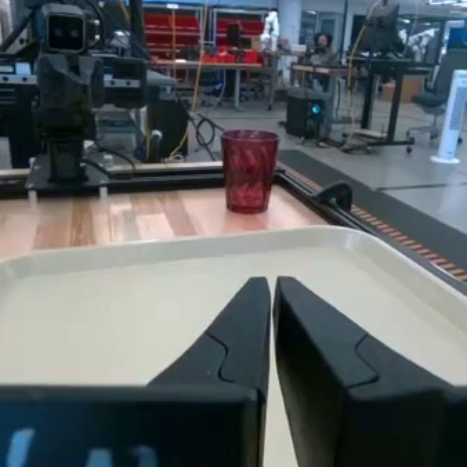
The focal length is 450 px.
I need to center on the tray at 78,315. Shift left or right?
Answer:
Left, that's it.
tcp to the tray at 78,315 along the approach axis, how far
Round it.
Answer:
Something like 26 centimeters.
